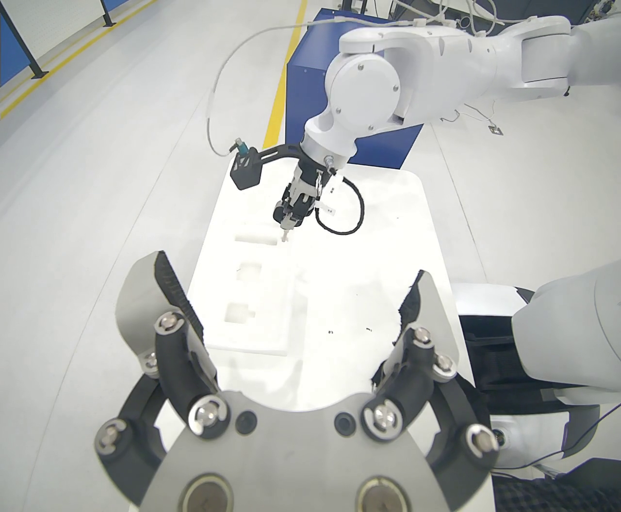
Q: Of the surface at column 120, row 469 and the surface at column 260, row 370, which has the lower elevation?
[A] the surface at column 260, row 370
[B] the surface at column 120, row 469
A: A
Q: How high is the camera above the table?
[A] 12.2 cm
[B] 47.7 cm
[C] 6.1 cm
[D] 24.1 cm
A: B
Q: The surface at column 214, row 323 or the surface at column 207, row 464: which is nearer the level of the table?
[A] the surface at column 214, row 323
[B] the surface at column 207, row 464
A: A
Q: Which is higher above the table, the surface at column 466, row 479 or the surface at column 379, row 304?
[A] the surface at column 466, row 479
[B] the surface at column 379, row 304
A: A
